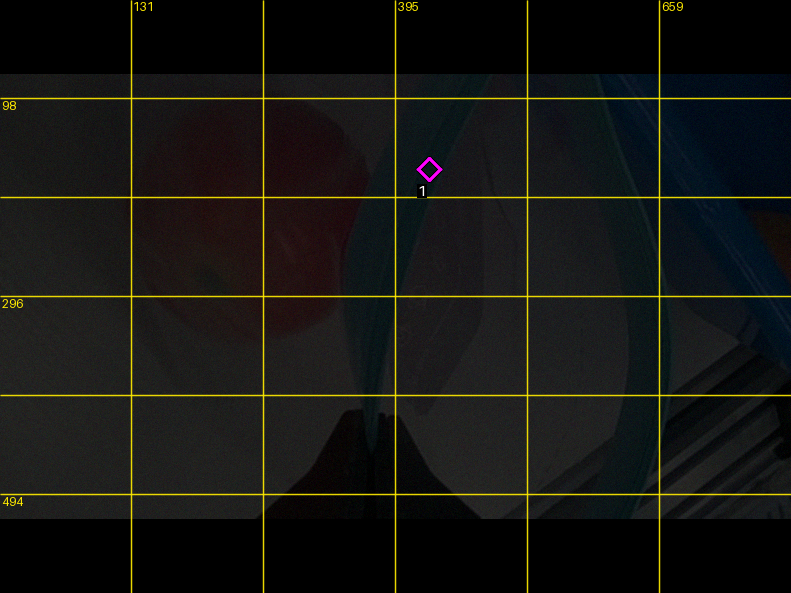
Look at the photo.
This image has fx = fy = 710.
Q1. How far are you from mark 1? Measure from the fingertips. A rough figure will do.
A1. 56 mm

